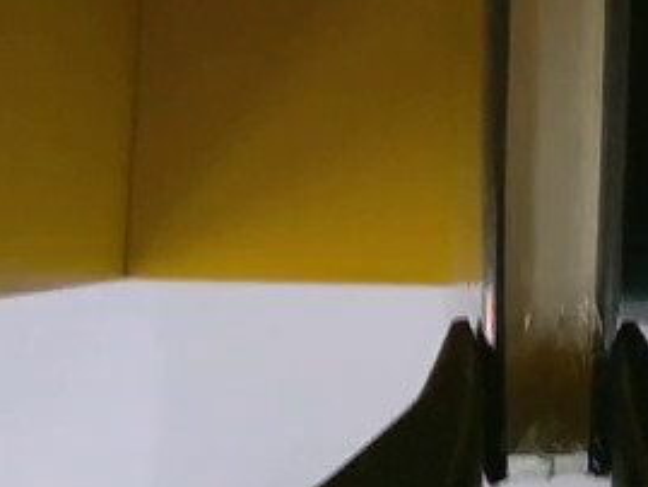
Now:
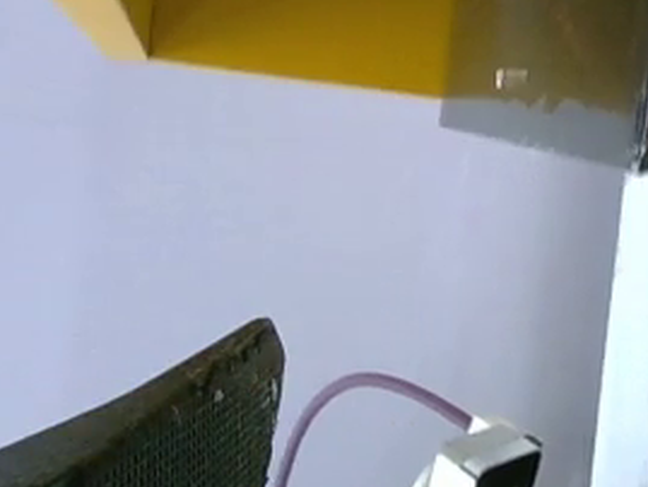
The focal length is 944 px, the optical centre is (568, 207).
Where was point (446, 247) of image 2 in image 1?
hidden
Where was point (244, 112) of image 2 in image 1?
hidden
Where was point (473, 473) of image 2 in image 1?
out of view
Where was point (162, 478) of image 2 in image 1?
on the gripper
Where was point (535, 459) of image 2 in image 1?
out of view
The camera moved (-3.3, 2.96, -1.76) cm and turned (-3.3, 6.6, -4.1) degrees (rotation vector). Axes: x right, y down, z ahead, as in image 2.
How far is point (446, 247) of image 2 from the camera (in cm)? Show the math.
Same point in image 1: hidden, so can't triangulate
Estimated depth ~ 79.4 cm
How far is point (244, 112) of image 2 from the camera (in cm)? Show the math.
Same point in image 1: hidden, so can't triangulate
Estimated depth ~ 72.3 cm
